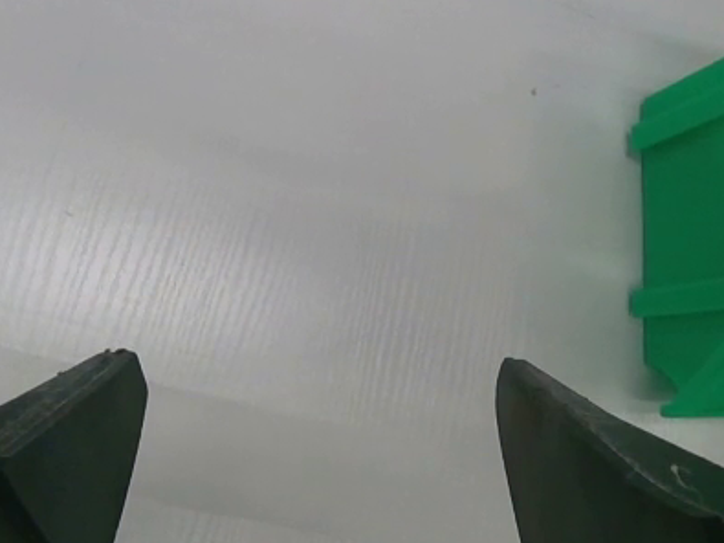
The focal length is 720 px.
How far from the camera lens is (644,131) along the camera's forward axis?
0.382 meters

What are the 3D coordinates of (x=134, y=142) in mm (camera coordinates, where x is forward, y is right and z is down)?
(312, -100, -57)

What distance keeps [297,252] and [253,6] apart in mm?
118

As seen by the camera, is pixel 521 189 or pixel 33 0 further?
pixel 521 189

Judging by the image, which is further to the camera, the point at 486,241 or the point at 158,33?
the point at 486,241

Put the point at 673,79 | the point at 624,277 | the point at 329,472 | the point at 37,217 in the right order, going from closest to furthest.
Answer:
1. the point at 37,217
2. the point at 329,472
3. the point at 624,277
4. the point at 673,79

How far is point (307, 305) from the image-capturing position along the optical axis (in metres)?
0.325

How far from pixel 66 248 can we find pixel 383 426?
159mm

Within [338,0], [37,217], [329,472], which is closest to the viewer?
[37,217]

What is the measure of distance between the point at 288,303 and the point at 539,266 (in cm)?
13.0

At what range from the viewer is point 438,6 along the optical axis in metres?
0.368

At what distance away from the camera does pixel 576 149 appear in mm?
381

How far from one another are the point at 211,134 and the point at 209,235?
0.046 metres

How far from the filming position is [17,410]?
104 mm

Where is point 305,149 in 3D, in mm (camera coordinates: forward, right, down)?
(335, -27, -57)

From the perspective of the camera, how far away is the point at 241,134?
0.327 m

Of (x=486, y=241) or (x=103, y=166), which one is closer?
(x=103, y=166)

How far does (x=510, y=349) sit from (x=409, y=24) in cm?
16.9

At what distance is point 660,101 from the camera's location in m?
0.380

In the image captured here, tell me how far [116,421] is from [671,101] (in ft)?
1.101

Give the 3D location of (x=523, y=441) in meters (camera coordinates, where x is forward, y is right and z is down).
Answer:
(0.126, 0.028, 0.030)

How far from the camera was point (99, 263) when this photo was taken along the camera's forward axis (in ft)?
0.985

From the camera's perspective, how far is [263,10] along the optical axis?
339 mm
